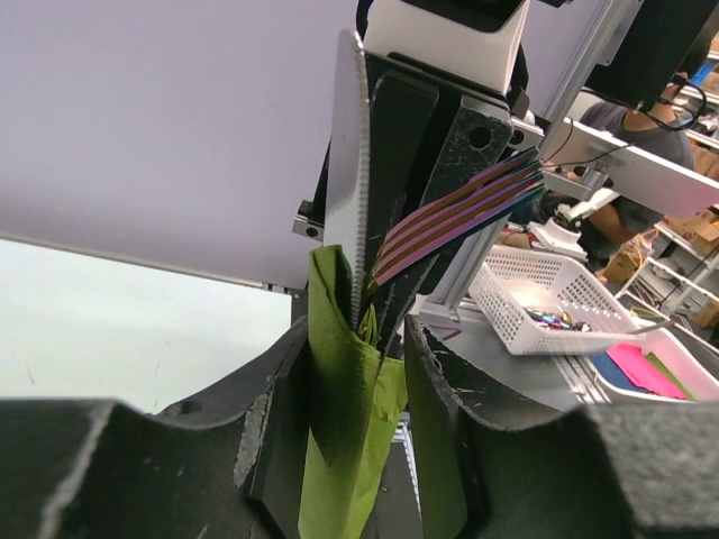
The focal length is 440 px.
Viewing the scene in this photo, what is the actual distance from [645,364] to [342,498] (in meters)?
1.140

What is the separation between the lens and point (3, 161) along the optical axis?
0.673 meters

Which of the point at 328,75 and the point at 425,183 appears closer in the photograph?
the point at 425,183

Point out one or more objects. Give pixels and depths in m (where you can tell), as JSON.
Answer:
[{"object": "purple handles", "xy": [449, 218], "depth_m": 0.101}, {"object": "serrated knife blade", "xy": [358, 168]}]

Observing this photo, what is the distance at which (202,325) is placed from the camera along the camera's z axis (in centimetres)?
66.7

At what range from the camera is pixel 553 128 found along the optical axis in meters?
0.738

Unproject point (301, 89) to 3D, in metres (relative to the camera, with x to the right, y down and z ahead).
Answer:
(-0.095, -0.284, 0.675)

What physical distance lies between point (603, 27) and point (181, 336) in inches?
31.08

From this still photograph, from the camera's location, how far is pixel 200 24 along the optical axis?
0.609 metres

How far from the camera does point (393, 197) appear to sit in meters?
0.166

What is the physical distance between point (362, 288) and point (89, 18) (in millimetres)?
699

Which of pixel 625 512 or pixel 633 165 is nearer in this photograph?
pixel 625 512

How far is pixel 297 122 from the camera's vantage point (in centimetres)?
70.2

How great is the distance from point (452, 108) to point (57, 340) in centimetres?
60.0

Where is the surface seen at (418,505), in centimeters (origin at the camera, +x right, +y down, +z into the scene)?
(6.7, 28.2, 52.7)

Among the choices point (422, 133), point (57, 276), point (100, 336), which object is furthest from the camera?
point (57, 276)

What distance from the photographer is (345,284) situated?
0.110 metres

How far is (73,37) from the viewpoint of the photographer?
0.599m
